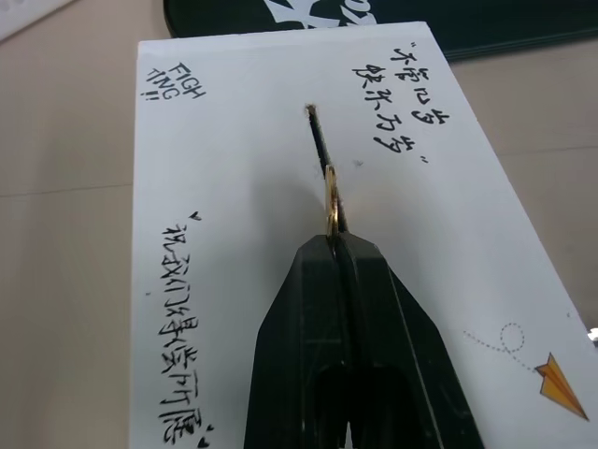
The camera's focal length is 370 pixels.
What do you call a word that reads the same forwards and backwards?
A palindrome
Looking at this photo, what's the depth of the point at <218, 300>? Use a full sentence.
The range from the camera to the point at <218, 300> is 9.6 centimetres.
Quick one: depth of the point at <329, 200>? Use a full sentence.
In this image, the depth of the point at <329, 200> is roughly 10.6 centimetres.
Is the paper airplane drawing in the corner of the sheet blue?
No, it's orange.
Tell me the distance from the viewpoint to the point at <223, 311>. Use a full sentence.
The camera is separated from the point at <223, 311> by 9.4 centimetres.
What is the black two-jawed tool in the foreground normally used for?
It is a gripper, used for grasping and moving objects.
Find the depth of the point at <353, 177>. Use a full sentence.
In camera coordinates, the point at <353, 177> has a depth of 11.7 centimetres.
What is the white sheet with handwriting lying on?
A beige tiled surface
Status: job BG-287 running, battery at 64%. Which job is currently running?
The job currently running is BG-287.
